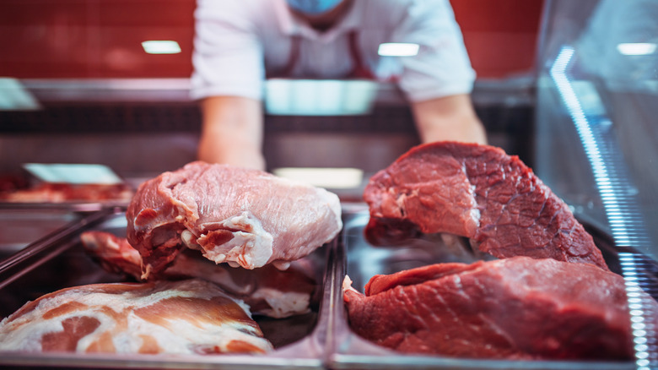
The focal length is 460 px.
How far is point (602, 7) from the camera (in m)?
0.602
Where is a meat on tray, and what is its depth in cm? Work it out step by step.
Pixel: (498, 310)
Endpoints: (346, 305), (627, 312)
Size in pixels = √((627 - 346)² + (312 - 305)²) = 281 px
Real size ≈ 24.6 cm
Depth = focal length × real size / size in pixels = 460 × 24.6 / 281 = 40.3 cm
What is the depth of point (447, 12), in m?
0.645
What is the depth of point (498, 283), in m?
0.399
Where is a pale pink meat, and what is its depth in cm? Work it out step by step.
Pixel: (232, 280)
Endpoints: (83, 246), (311, 296)
Size in pixels = √((311 - 83)² + (296 - 246)²) = 233 px
Real size ≈ 27.5 cm
Depth = focal length × real size / size in pixels = 460 × 27.5 / 233 = 54.3 cm
